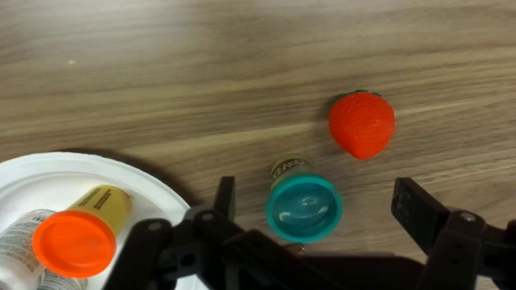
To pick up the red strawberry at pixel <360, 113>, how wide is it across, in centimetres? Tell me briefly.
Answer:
roughly 4.4 centimeters
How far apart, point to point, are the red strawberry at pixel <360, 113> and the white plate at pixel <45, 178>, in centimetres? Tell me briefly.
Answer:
Close to 23.7 centimeters.
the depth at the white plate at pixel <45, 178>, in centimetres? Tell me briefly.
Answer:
22.7 centimeters, roughly.
